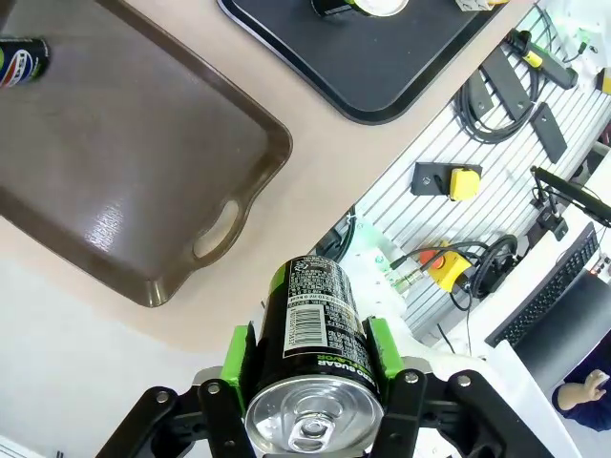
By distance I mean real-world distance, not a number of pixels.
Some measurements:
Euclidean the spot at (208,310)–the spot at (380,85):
37.0cm
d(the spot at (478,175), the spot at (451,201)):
8.2cm
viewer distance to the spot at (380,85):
35.9cm
